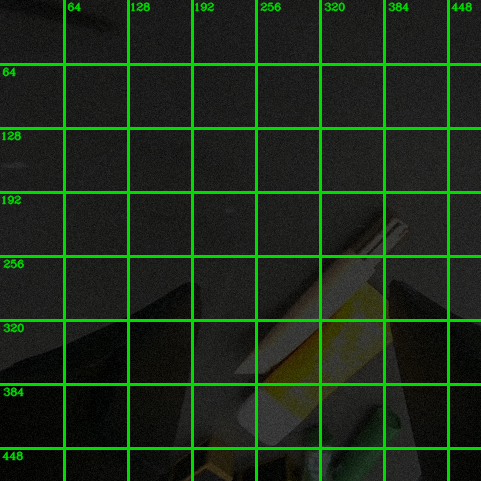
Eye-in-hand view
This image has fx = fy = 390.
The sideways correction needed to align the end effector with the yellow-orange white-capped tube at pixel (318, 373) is 1.5 centimeters to the right.
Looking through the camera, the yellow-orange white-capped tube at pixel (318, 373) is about 22.9 centimeters away.
